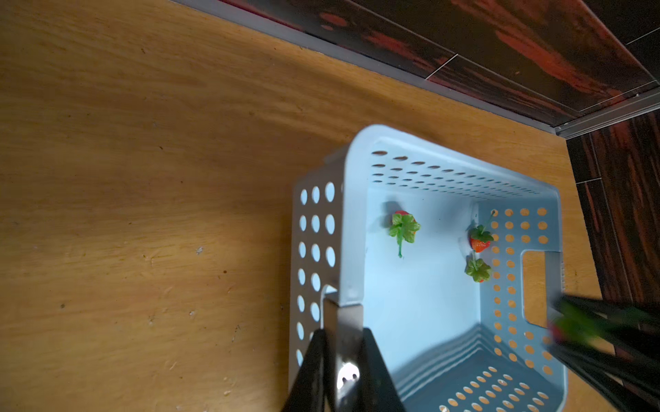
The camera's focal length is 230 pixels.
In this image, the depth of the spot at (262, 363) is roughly 7.3 inches.
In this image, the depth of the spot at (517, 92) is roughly 17.8 inches.
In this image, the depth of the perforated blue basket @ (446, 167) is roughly 6.5 inches.
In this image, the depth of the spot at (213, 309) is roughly 6.9 inches.
